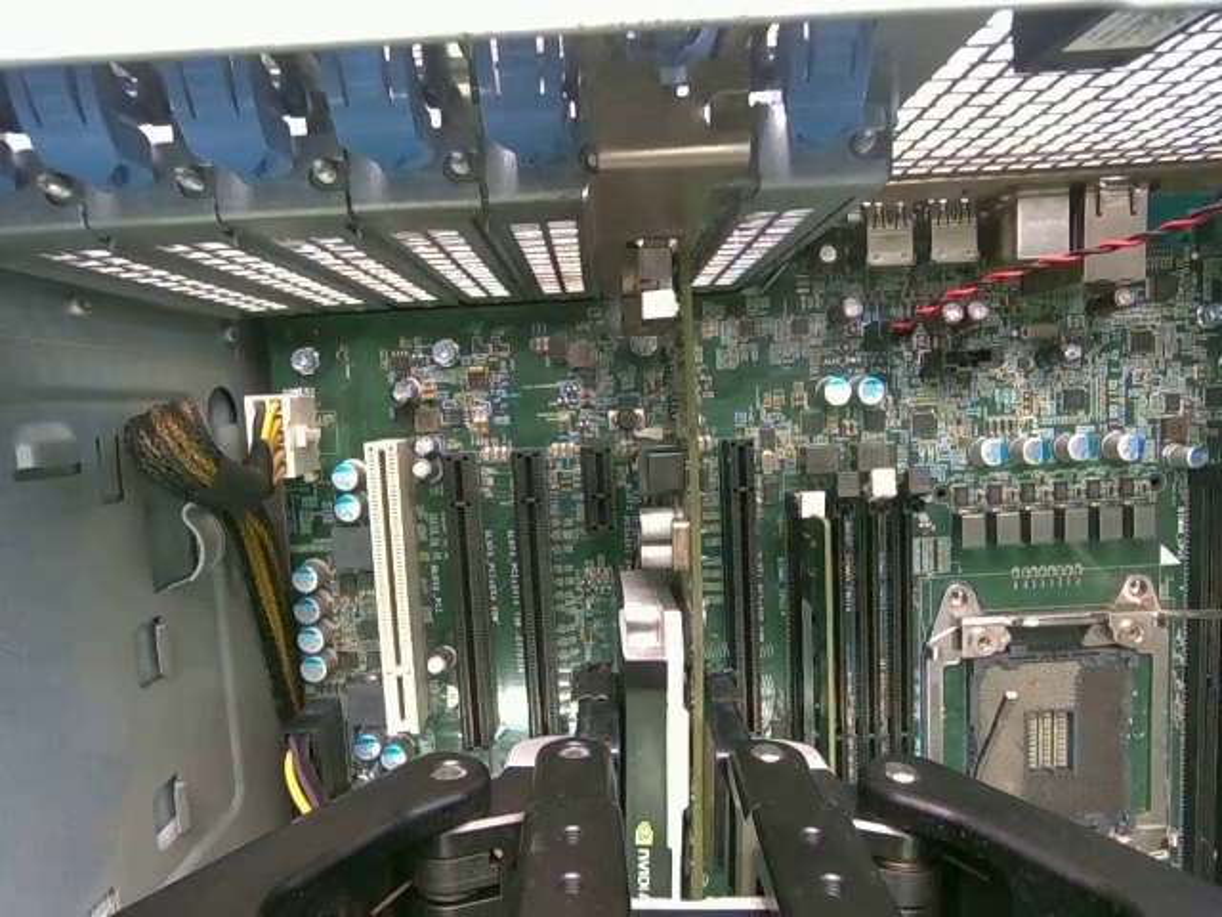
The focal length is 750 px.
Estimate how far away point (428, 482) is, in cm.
22.3
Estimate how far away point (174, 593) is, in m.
0.180
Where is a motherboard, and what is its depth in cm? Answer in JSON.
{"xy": [951, 535], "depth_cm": 22.8}
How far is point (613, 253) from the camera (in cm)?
15.4
